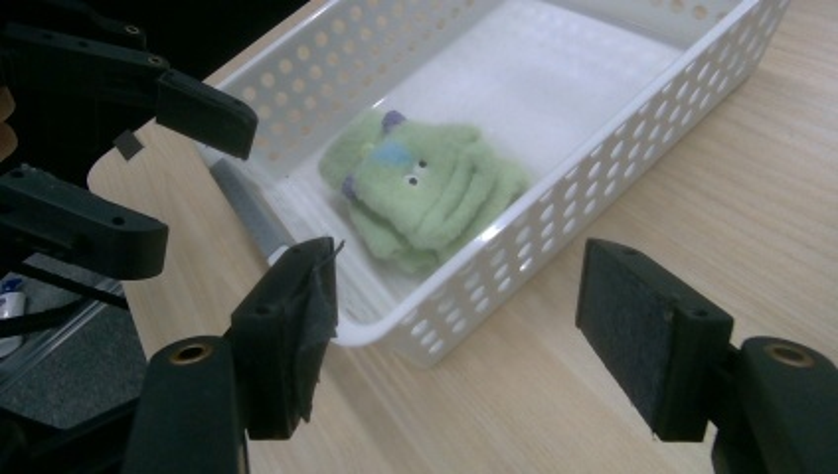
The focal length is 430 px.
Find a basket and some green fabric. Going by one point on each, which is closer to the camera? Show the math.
Basket: pixel (586, 79), depth ≈ 28.8 cm
Green fabric: pixel (419, 174), depth ≈ 23.8 cm
Compare the depths: 23.8 < 28.8
Closer: green fabric
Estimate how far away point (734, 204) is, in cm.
21.8
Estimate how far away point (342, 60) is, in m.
0.306
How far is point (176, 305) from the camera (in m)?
0.301
